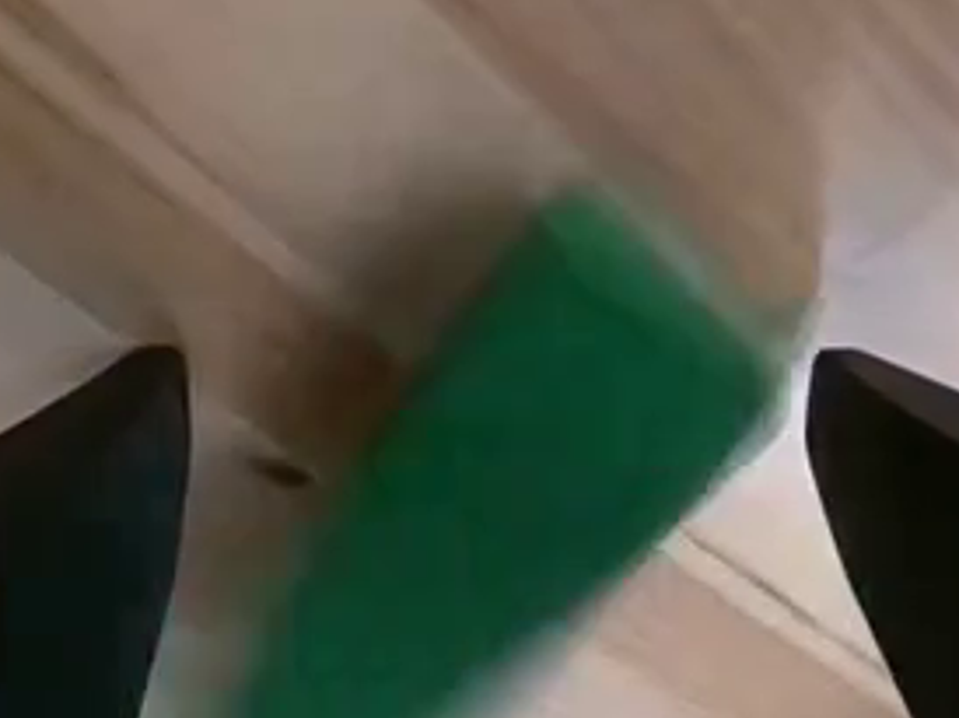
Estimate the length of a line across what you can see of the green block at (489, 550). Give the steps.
Real size ≈ 2.9 cm
Opposite edges: (369, 449), (572, 621)
Apparent size = sqrt((572 - 369)^2 + (621 - 449)^2) = 266 px
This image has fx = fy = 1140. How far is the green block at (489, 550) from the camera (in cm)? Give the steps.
Depth = focal length * real size / apparent size = 1140 * 2.9 / 266 = 12.4 cm
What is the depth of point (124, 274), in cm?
10.6
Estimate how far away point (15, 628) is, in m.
0.067
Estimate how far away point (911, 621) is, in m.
0.089
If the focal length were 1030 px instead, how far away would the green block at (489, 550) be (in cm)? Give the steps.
Depth = focal length * real size / apparent size = 1030 * 2.9 / 266 = 11.2 cm
